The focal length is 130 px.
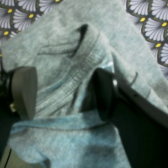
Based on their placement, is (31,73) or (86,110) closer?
(31,73)

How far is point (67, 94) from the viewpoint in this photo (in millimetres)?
121

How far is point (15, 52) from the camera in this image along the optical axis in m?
0.13

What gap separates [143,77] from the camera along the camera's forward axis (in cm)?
15.5

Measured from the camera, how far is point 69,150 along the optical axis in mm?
116

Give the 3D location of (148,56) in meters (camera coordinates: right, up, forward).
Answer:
(0.070, 0.031, 0.154)

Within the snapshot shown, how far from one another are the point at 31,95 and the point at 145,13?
0.18 m

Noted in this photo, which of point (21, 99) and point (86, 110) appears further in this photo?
point (86, 110)

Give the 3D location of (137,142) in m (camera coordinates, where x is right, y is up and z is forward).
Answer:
(0.027, -0.031, 0.072)

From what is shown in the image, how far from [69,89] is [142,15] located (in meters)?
0.14

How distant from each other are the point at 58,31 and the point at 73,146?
115 mm

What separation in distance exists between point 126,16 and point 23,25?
12.3cm

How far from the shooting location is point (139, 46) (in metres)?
0.15

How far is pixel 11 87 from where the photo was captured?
0.07m

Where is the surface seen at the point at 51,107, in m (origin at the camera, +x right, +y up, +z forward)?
(-0.031, -0.022, 0.118)

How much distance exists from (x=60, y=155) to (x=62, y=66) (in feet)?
0.27

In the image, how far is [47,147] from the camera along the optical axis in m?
0.11

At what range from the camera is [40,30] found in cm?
13.3

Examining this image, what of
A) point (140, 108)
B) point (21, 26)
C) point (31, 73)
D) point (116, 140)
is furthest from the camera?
point (21, 26)

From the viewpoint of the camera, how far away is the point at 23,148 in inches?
4.43

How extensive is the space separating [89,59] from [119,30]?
4.9 cm

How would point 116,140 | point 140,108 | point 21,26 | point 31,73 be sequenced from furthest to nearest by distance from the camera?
point 21,26 > point 116,140 > point 31,73 > point 140,108

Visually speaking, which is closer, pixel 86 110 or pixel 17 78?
pixel 17 78
